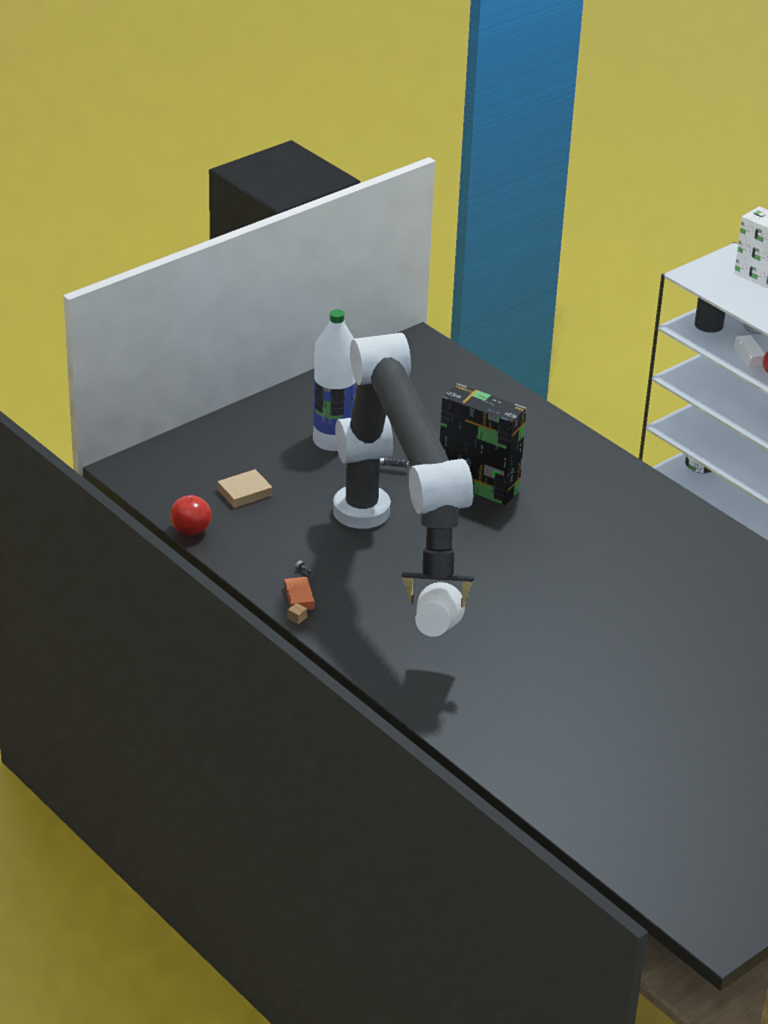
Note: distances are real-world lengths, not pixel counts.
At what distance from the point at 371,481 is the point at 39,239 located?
2.635 meters

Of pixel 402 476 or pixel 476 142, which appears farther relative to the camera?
pixel 476 142

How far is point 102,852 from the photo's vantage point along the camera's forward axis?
186.99 inches

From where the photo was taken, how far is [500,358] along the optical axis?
5.984 m

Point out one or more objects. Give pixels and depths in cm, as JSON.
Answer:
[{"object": "cup", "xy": [438, 609], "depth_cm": 408.5}]

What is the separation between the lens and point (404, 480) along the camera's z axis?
469.7 centimetres

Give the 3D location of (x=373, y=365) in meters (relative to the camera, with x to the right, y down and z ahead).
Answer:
(-0.020, -0.273, 4.238)

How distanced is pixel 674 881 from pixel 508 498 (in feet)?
3.556

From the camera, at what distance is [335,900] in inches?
158.54

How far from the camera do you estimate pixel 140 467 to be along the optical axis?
4.703 m

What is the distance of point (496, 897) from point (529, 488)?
127.6cm

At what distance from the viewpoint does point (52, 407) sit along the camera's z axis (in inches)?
240.67

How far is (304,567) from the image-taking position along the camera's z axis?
4.429 meters

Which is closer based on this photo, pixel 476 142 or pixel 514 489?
pixel 514 489

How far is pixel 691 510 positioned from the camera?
15.244 feet

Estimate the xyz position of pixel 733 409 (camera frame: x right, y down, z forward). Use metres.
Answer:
(0.832, -0.244, 5.420)

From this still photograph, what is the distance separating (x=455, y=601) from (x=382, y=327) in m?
1.139

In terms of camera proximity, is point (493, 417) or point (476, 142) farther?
point (476, 142)
